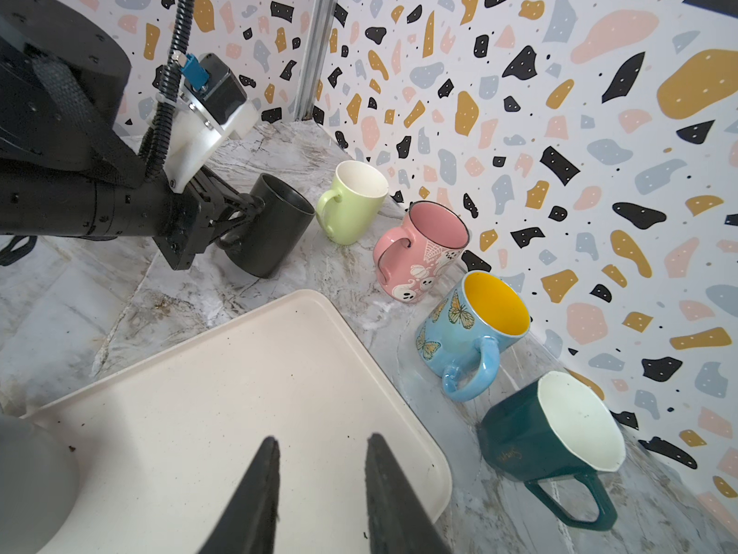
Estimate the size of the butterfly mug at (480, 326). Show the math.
Physical size ≈ 13.1 cm
Endpoints: (437, 374), (513, 290)
Size in pixels = √((513 − 437)² + (374 − 290)²) = 113 px
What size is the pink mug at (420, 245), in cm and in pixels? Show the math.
Physical size ≈ 13.9 cm
Endpoints: (383, 288), (451, 211)
Size in pixels = √((451 − 383)² + (288 − 211)²) = 103 px
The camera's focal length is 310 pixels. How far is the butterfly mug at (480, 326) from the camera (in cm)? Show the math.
Distance = focal length × physical size ÷ size in pixels = 310 × 13.1 ÷ 113 = 35.9 cm
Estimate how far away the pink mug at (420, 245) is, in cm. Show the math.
Distance = focal length × physical size ÷ size in pixels = 310 × 13.9 ÷ 103 = 41.8 cm
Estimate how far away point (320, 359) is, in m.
0.372
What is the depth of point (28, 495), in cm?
19.2
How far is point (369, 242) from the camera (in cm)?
53.4
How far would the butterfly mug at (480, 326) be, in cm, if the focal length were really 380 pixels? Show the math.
Distance = focal length × physical size ÷ size in pixels = 380 × 13.1 ÷ 113 = 44.1 cm
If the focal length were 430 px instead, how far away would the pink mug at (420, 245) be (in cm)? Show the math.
Distance = focal length × physical size ÷ size in pixels = 430 × 13.9 ÷ 103 = 58.0 cm
